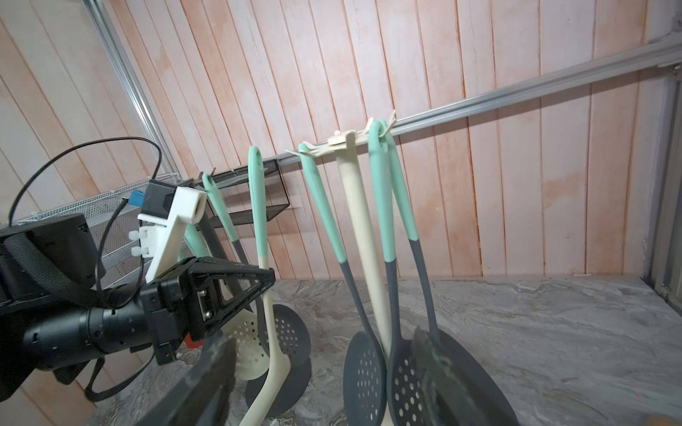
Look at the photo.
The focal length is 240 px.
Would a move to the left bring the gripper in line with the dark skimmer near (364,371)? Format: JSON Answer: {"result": false}
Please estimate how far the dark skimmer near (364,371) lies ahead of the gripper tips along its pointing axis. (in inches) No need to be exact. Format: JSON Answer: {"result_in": 5}
